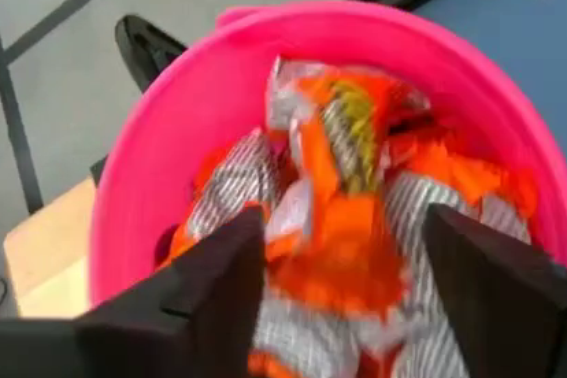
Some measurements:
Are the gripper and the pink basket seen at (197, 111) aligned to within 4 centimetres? No.
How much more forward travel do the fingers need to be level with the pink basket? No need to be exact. 6 centimetres.
